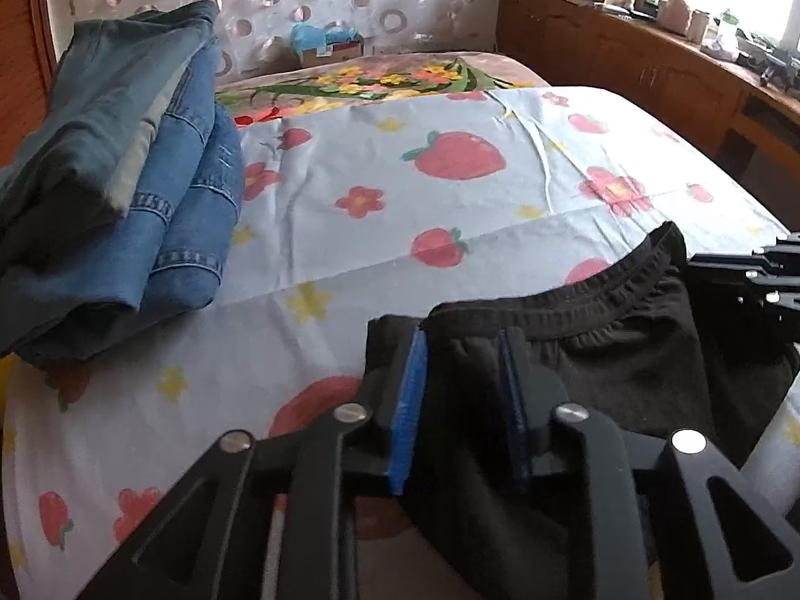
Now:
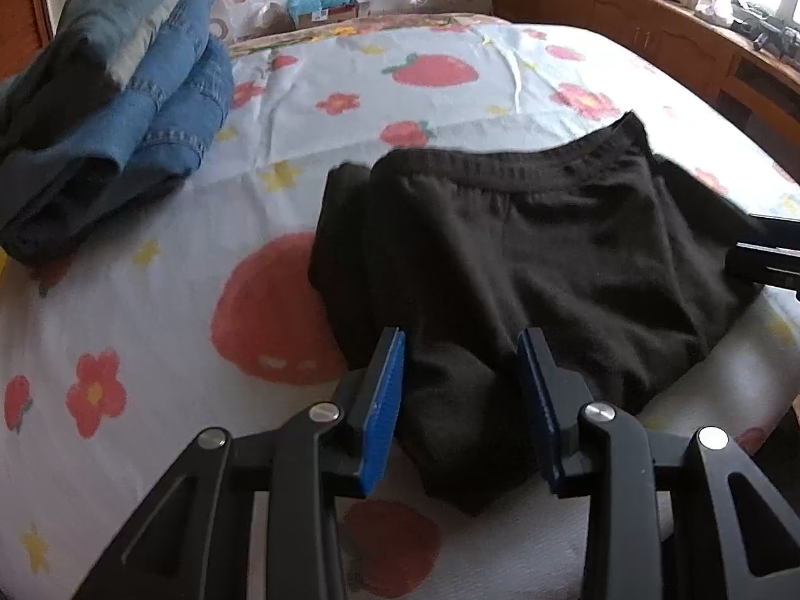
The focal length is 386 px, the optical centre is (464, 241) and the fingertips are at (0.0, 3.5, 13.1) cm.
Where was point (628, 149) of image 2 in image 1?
[668, 268]
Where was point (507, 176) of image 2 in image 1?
[556, 322]
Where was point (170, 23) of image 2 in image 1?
[171, 113]
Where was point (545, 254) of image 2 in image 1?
[594, 399]
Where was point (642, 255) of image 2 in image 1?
[684, 398]
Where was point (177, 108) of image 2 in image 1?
[188, 218]
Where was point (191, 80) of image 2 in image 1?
[198, 176]
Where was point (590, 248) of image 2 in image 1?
[633, 393]
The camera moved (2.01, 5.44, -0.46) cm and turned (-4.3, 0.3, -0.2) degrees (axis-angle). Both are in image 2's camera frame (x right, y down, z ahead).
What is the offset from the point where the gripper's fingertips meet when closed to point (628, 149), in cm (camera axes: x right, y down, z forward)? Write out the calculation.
Match in image 1: (668, 268)
Lens distortion: too large to triangulate
Depth by eye ≈ 20.5 cm
Right of the camera ≈ 9.5 cm
Down from the camera ≈ -5.4 cm
From the fingertips = (right, down, depth) - fingertips = (9.5, -5.4, 20.5) - (0.0, 3.5, 13.1) = (9.5, -8.9, 7.4) cm
If I closed now, would that point be between the fingertips? no
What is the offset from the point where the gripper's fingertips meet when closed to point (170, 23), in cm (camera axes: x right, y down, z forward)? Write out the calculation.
Match in image 1: (171, 113)
Lens distortion: too large to triangulate
Depth by eye ≈ 16.7 cm
Right of the camera ≈ -19.4 cm
Down from the camera ≈ -14.4 cm
From the fingertips = (right, down, depth) - fingertips = (-19.4, -14.4, 16.7) - (0.0, 3.5, 13.1) = (-19.4, -17.9, 3.6) cm
If I closed now, would that point be between the fingertips? no
